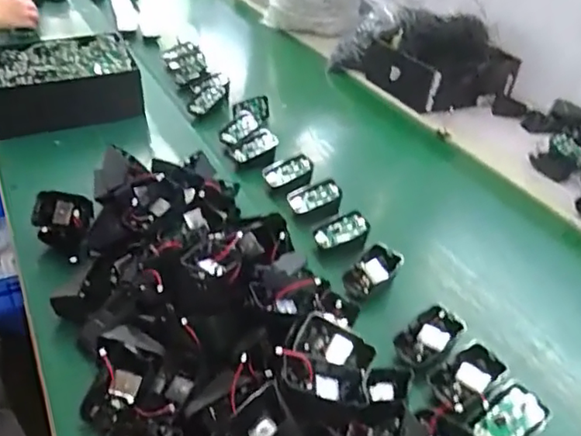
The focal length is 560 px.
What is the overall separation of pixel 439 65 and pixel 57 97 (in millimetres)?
685

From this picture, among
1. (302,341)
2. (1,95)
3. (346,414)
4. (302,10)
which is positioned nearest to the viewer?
(346,414)

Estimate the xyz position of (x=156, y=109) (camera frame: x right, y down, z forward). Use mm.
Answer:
(-364, -296, 1527)

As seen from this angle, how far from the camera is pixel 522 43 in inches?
62.62

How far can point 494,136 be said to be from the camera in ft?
3.36

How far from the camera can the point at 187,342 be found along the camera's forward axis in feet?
1.71

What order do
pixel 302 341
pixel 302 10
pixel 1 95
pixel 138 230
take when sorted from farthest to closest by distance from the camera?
pixel 302 10 > pixel 1 95 > pixel 138 230 > pixel 302 341

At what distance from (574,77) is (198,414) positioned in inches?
58.01

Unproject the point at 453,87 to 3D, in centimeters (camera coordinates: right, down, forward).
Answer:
(31.6, -25.4, 109.3)

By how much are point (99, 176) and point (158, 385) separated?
313mm

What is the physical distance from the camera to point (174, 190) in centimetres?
61.4

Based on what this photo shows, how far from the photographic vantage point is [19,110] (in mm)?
928

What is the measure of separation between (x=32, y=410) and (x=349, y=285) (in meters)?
0.40

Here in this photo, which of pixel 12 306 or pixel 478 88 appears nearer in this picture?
pixel 12 306

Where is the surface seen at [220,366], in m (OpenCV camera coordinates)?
(-0.064, 0.137, 0.518)

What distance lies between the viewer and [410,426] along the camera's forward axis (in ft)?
1.36

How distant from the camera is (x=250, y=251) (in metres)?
0.61

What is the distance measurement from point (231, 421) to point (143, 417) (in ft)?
0.32

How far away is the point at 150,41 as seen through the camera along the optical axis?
1.28 m

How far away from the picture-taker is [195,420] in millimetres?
455

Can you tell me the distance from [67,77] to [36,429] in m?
0.55

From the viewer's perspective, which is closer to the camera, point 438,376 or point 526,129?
point 438,376

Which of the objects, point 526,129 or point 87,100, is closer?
point 87,100
